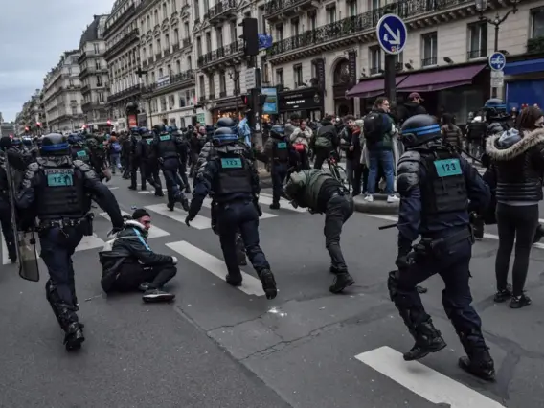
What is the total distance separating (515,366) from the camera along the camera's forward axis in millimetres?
3566

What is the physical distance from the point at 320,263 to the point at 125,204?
7311mm

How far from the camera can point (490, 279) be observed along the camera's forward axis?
5431 millimetres

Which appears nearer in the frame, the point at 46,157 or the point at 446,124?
the point at 46,157

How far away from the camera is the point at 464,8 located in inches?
839

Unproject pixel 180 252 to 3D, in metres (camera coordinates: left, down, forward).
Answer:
(1.32, 0.70, 7.21)

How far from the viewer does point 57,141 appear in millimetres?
4213

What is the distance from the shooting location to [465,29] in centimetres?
2189

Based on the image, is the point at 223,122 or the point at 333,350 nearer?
the point at 333,350

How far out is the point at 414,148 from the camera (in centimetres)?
336

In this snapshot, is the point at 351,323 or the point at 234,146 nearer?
the point at 351,323

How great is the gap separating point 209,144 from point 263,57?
107 ft

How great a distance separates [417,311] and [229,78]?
39.6 metres

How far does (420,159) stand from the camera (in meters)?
3.29

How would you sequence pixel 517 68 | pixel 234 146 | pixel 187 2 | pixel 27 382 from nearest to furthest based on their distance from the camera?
1. pixel 27 382
2. pixel 234 146
3. pixel 517 68
4. pixel 187 2

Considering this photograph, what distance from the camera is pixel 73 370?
3.76m

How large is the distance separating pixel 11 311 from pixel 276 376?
3136 mm

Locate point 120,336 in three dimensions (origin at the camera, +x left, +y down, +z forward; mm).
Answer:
(1335, 1166, 4369)

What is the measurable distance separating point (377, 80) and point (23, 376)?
81.5ft

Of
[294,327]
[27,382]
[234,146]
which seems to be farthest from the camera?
[234,146]

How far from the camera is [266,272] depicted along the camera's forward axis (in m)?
5.04

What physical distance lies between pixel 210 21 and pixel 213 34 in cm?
116

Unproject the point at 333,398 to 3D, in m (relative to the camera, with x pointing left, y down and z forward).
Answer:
(-0.40, 1.26, 3.24)
